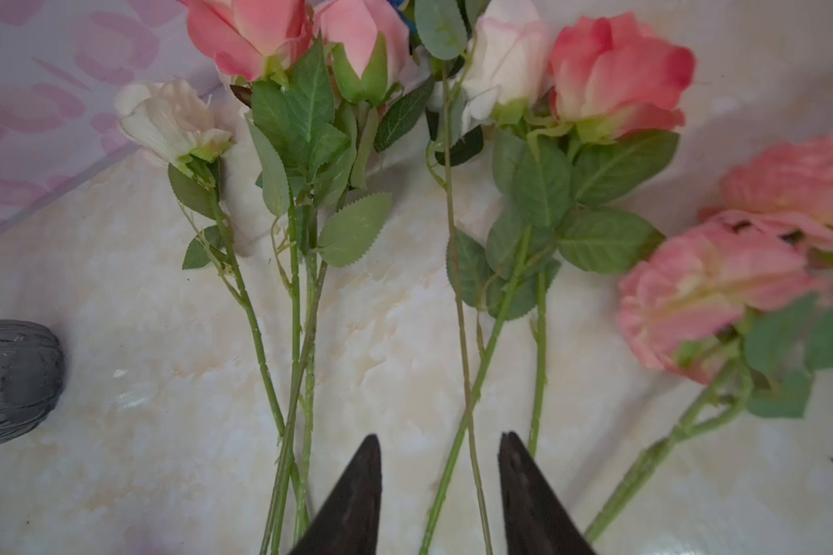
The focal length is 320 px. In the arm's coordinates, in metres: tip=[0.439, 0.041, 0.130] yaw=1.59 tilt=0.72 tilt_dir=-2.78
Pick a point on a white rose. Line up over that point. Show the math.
White rose: pixel (165, 118)
Going straight down, the gripper lands at: (487, 391)
Gap right in the image ≈ -0.227 m
Gap up in the image ≈ 0.184 m
Image right, in the arm's axes = (cos(yaw), sin(yaw)) = (cos(1.59), sin(1.59)) = (-0.019, 1.000)
Image up, in the arm's axes = (-sin(yaw), cos(yaw)) = (-1.000, -0.019)
Move = gap right * image right + gap up * image up = -0.227 * (-0.019, 1.000) + 0.184 * (-1.000, -0.019) = (-0.180, -0.230) m
Goal = tip + move = (0.439, 0.041) + (-0.180, -0.230) = (0.259, -0.189) m
Distance to move = sqrt((-0.180)^2 + (-0.230)^2) = 0.292 m
Lined up to begin with (within 0.02 m)? 0.292 >= 0.02, so no
